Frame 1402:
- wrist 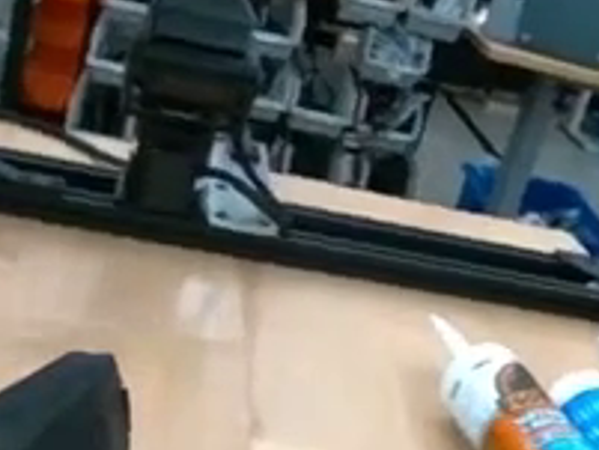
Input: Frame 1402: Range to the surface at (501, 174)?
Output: About 104.1 inches.
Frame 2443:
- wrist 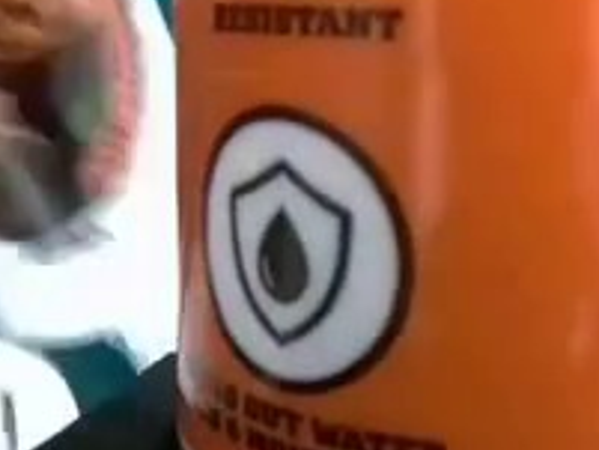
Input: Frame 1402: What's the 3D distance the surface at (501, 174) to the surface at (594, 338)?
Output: Close to 78.6 inches.
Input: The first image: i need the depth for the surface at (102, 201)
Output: Close to 26.1 inches.
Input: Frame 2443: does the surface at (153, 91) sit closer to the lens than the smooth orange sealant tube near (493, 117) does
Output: No.
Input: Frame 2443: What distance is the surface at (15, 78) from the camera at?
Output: 4.8 inches or so.
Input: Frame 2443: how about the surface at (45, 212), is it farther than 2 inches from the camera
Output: Yes.
